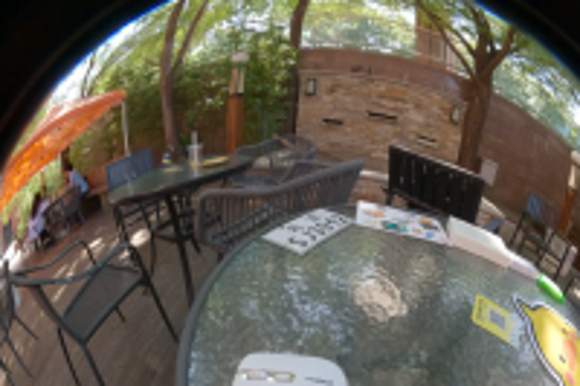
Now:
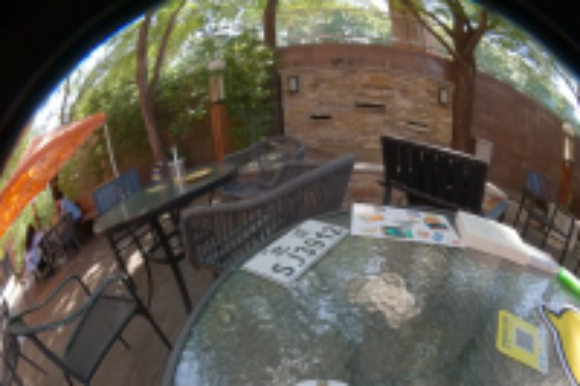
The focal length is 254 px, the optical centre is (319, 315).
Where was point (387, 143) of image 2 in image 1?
[394, 153]
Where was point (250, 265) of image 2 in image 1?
[269, 236]
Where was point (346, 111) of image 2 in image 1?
[359, 119]
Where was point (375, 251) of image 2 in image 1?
[375, 241]
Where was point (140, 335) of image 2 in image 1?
[137, 309]
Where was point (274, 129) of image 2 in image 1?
[286, 128]
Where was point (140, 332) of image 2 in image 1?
[138, 306]
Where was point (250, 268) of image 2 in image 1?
[269, 238]
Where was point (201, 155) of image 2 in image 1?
[212, 145]
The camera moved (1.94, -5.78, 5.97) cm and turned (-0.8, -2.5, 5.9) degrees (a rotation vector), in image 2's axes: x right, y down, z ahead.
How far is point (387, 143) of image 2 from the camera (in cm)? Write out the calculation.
In image 1: (394, 153)
Lens distortion: too large to triangulate
Estimated depth ≈ 85.8 cm
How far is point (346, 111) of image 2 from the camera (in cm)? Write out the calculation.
In image 1: (359, 119)
Lens distortion: too large to triangulate
Estimated depth ≈ 281.8 cm
